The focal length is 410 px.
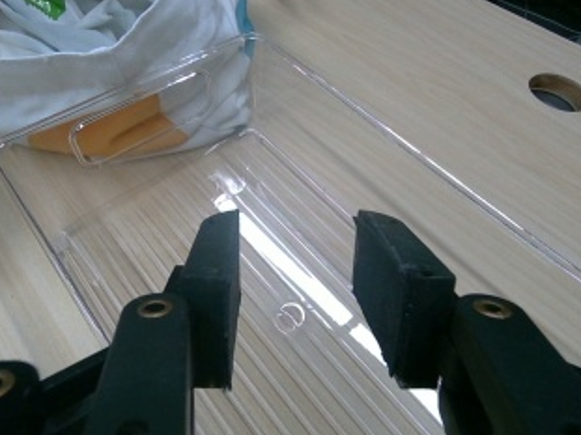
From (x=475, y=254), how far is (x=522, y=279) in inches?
1.12

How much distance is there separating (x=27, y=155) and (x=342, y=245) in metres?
0.222

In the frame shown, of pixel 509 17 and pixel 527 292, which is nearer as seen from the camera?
pixel 527 292

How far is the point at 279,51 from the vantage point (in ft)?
1.164

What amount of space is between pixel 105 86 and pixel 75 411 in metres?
0.179

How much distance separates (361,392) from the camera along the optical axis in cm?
20.3

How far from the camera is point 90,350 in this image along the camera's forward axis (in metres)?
0.201

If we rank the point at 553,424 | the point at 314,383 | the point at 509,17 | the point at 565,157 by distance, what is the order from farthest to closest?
the point at 509,17 > the point at 565,157 > the point at 314,383 > the point at 553,424

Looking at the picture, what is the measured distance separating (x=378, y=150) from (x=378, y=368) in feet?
0.507

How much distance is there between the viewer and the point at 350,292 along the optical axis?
233 millimetres

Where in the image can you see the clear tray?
(150, 226)

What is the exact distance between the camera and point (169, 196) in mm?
258

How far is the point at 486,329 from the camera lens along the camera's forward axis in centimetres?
6.6

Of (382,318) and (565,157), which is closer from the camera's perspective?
(382,318)

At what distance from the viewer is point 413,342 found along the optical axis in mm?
78

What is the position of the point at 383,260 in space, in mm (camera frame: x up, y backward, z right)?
(-9, -85, 19)

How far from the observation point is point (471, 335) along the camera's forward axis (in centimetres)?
6.6

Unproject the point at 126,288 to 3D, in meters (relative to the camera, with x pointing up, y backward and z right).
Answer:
(-0.040, -0.222, -0.092)
